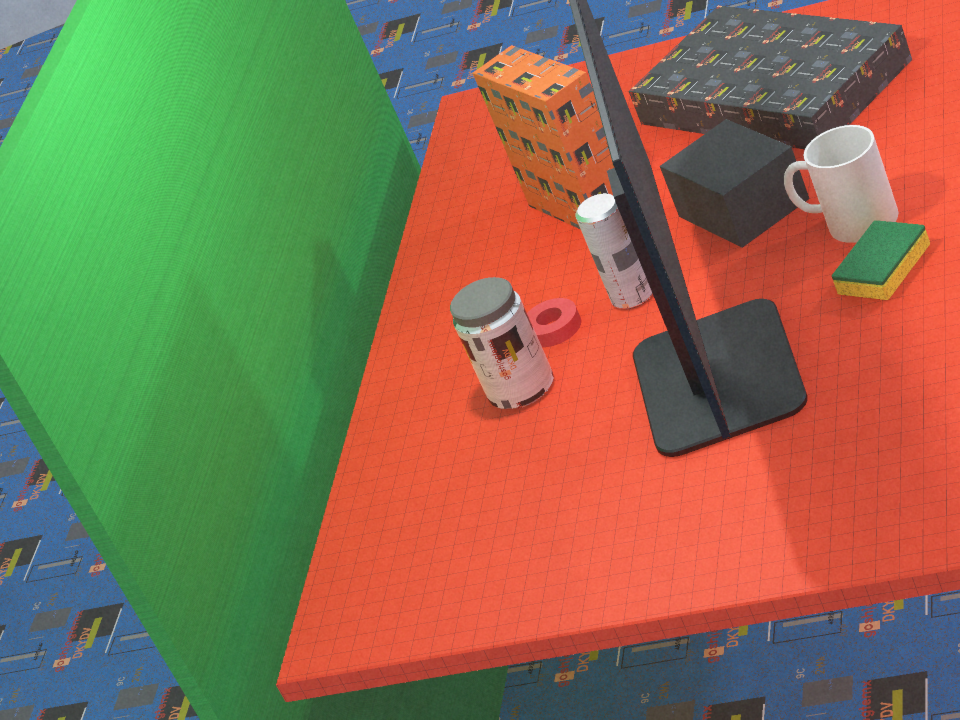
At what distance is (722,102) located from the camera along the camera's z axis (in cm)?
307.6

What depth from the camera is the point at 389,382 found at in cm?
295.4

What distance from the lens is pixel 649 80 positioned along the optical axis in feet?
10.445

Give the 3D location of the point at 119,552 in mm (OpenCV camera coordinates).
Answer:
(-360, 192, 2491)

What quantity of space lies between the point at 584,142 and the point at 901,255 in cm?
43.6

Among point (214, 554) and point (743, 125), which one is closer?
point (214, 554)

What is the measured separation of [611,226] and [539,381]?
0.638 feet

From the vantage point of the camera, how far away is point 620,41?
15.735 feet

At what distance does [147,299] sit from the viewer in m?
2.661

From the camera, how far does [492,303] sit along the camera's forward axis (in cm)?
275.1

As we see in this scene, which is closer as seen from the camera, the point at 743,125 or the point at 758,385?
the point at 758,385

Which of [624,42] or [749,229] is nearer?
[749,229]

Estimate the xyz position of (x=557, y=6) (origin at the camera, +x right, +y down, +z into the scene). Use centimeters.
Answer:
(15.5, -70.9, 500.5)

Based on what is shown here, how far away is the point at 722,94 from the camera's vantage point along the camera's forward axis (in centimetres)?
309.1

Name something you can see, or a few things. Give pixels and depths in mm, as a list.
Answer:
- jar [501, 343]: 2760 mm
- can [613, 252]: 2842 mm

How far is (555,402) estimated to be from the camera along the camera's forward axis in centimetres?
280.2

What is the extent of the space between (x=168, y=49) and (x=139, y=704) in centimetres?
125.2

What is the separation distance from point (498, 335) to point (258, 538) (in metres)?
0.356
